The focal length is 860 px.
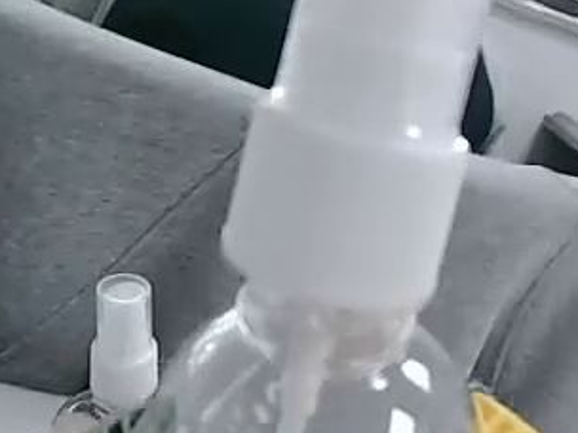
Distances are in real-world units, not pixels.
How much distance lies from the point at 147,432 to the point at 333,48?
5.4 centimetres

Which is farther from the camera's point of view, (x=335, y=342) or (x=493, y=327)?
(x=493, y=327)

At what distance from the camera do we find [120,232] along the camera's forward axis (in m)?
0.429

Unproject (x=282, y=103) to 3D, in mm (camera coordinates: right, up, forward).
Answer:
(-1, 12, 94)

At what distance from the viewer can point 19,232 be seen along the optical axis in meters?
0.425

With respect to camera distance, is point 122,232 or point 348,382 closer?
point 348,382

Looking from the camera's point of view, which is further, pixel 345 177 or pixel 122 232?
pixel 122 232

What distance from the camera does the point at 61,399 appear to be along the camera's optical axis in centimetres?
45.2

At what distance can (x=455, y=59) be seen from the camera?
0.092 m

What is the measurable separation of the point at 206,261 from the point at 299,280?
345 mm

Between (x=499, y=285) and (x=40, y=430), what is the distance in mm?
259

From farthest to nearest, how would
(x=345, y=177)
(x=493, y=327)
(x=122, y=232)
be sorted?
(x=493, y=327), (x=122, y=232), (x=345, y=177)

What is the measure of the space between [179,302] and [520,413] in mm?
232

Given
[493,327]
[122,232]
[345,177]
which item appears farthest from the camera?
[493,327]

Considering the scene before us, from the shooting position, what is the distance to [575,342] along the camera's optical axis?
51.6cm

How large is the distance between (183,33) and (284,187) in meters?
0.494

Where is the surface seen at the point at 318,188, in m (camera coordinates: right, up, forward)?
(0.003, 0.003, 0.092)

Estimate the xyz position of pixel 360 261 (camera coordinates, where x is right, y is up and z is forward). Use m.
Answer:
(0.008, -0.005, 0.092)

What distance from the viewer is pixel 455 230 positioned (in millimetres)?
462

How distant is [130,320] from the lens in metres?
0.272

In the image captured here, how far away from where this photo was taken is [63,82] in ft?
1.310

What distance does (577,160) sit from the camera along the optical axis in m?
1.822

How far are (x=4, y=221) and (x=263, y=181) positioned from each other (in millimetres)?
355
